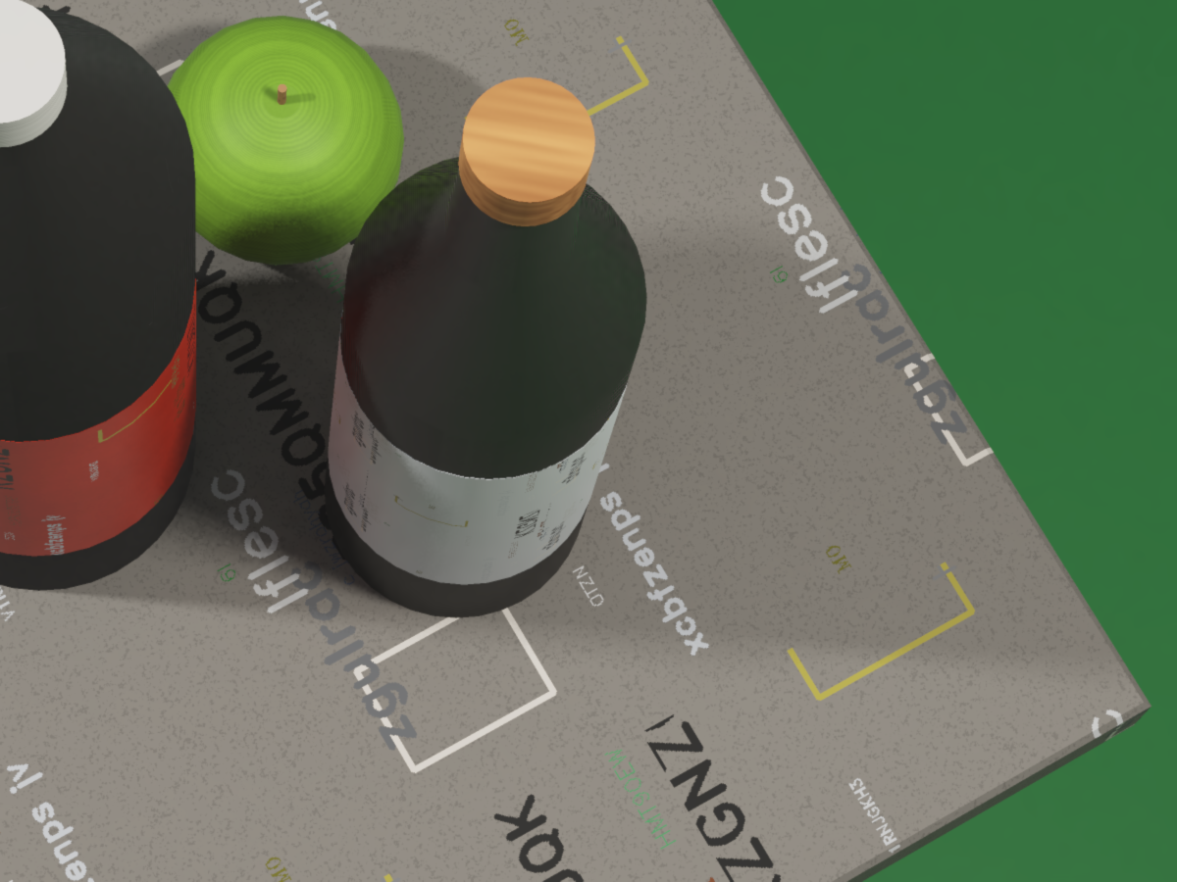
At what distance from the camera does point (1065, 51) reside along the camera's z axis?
2.125 meters

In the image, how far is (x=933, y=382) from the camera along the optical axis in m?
1.323

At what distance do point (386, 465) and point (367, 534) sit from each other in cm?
7.9

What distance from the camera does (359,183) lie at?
1.270 meters

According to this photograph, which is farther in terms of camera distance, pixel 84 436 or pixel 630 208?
pixel 630 208

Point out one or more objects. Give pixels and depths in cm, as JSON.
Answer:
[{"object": "bottle", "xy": [482, 361], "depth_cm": 109.0}]

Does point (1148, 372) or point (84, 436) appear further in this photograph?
point (1148, 372)

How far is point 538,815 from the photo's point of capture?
1.278m

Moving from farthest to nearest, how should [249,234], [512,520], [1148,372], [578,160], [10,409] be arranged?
[1148,372] > [249,234] > [512,520] > [10,409] > [578,160]

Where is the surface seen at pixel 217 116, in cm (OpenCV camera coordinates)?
(-10.5, -9.2, 126.2)

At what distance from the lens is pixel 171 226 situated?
3.499 ft

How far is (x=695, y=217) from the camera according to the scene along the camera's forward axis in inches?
52.42

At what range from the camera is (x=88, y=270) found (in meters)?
1.050

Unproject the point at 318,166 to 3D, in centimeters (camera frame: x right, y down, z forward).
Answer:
(-7.6, -7.7, 126.1)

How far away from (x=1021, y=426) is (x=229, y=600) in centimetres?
84.3

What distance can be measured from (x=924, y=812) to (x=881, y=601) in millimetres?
63

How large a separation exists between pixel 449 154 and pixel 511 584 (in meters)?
0.143

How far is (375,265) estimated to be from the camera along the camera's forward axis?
110.7 centimetres
